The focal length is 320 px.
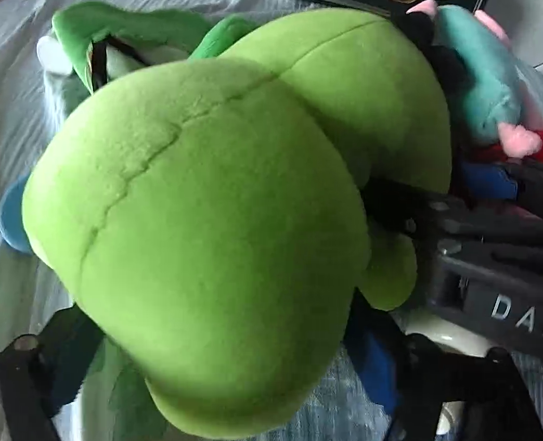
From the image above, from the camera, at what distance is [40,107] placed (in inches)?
7.72

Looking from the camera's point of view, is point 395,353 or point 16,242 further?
point 16,242

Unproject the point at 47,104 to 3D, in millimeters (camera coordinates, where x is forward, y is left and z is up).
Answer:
(197, 176, 90)

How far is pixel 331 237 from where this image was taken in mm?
80

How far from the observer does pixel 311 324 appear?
0.255 feet

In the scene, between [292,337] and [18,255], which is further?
[18,255]

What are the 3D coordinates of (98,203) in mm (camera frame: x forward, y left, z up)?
(66, 40, 3)

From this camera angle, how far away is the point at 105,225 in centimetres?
6.6

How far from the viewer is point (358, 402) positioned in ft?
0.45

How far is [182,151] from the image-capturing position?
6.8 centimetres

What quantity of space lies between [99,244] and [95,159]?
0.02 metres

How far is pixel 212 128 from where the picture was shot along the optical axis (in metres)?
0.07

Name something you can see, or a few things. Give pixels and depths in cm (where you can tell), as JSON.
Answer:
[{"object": "big green plush toy", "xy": [220, 215], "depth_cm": 6.7}, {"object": "green cloth pouch", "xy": [125, 43]}, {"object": "blue disc", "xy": [10, 215], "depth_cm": 13.9}]

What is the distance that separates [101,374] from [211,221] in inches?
4.17

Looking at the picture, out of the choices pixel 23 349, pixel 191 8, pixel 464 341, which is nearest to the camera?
pixel 23 349

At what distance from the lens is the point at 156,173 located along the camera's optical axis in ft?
0.22

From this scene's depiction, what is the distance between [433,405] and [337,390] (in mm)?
89

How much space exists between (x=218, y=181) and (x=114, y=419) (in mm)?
120
